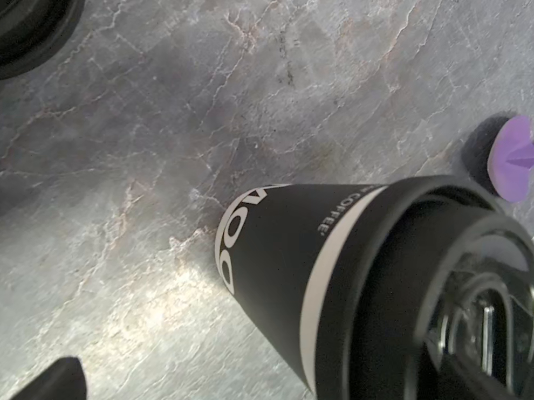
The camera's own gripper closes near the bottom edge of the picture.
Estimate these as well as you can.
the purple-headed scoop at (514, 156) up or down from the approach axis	down
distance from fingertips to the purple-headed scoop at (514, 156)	12.8 inches
